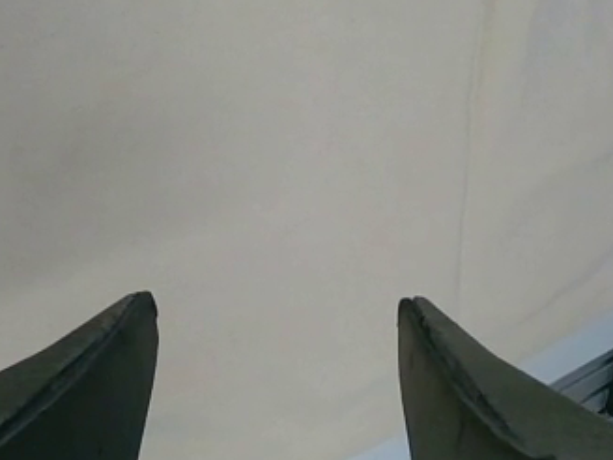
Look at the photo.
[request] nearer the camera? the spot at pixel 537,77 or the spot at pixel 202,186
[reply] spot at pixel 202,186
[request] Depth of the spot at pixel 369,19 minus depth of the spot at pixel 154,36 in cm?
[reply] 4.8
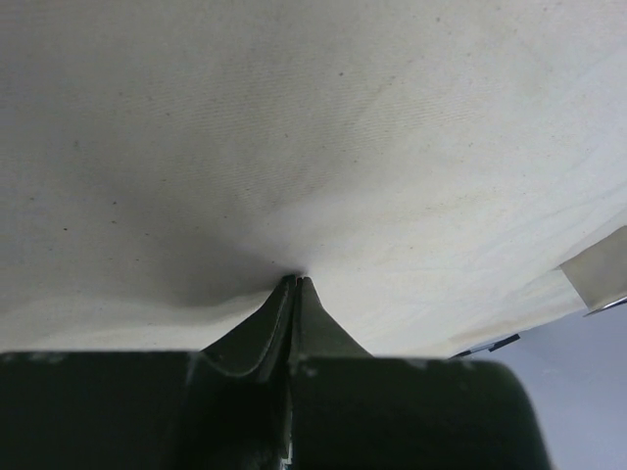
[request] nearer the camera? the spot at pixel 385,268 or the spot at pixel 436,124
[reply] spot at pixel 436,124
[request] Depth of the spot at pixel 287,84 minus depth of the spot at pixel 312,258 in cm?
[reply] -6.6
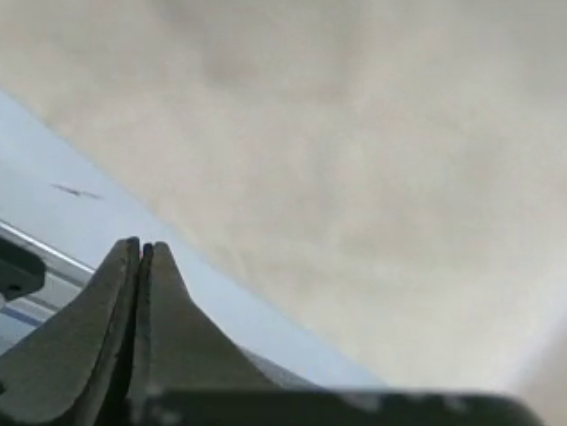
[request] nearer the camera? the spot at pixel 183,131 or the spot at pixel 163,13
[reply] spot at pixel 163,13
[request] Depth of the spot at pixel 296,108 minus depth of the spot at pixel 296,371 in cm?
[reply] -21.2
